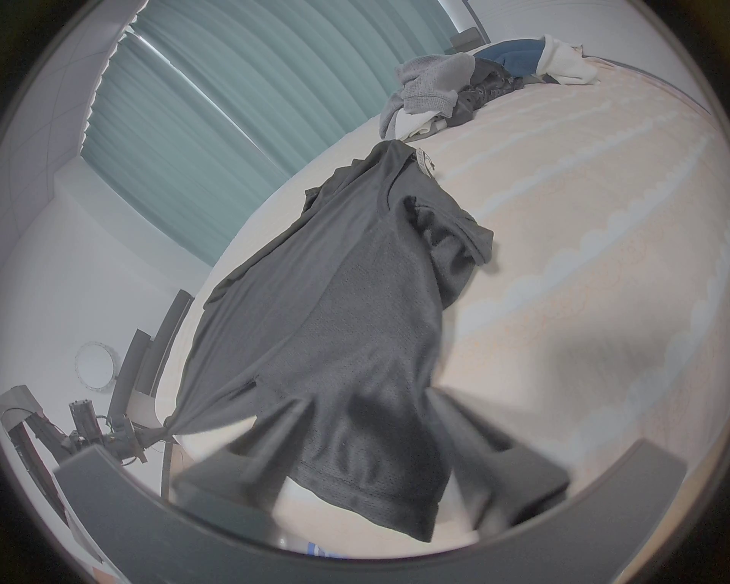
1. What depth would a depth sensor at the camera report for the spot at (x=242, y=158)? Round it.
125 centimetres, roughly.
2. How much distance lies between the spot at (x=526, y=392) and the spot at (x=314, y=233), point to point? Round it.
Looks like 28 centimetres.
3. How far is the spot at (x=242, y=158) from the spot at (x=224, y=140)? Round it.
It comes to 23 centimetres.
4. What's farther from the viewpoint: the spot at (x=314, y=233) or the spot at (x=224, y=140)?
My answer is the spot at (x=224, y=140).
5. Is it more than 230 centimetres from the camera to the spot at (x=252, y=185)?
no
6. Report the depth value at the spot at (x=196, y=240). Round it.
I'd estimate 178 centimetres.
7. Where along the depth axis is the spot at (x=526, y=392), counting from the camera? Round it.
Around 6 centimetres.
8. Find the depth of the spot at (x=224, y=341). Round it.
It's 30 centimetres away.
